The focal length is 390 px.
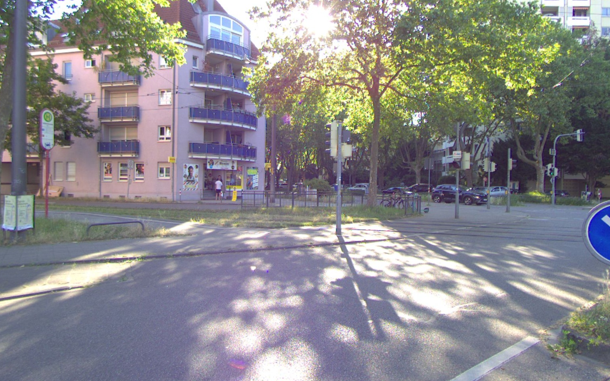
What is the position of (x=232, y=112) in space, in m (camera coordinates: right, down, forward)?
(-6.11, -6.34, 32.62)

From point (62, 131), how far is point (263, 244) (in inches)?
1285

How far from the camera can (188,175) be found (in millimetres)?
30876

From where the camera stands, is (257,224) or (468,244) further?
(257,224)

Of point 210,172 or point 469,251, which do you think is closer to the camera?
point 469,251

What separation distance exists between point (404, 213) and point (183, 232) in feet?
37.4

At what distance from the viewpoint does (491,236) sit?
1211 centimetres

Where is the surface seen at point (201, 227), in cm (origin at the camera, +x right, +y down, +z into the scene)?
(-350, 120, 1303)

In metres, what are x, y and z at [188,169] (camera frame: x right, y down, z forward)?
(-9.33, -1.63, 30.83)

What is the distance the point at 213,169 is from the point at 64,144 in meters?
12.6

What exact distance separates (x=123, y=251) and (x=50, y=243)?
2446 mm

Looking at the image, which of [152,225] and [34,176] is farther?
[34,176]

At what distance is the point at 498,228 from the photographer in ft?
46.7

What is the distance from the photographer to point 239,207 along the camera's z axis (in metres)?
21.2

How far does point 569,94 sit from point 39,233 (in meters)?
48.9

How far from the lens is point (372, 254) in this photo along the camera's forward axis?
883 cm

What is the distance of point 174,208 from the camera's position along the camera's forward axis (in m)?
20.3

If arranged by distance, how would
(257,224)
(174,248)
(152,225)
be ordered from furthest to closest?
1. (257,224)
2. (152,225)
3. (174,248)

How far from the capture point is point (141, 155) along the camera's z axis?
30.6m

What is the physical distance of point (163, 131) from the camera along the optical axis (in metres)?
30.3

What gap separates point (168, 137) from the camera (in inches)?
1182

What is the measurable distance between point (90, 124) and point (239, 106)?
12272 mm

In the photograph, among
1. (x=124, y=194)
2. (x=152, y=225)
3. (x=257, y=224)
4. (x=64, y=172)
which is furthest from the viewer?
(x=64, y=172)
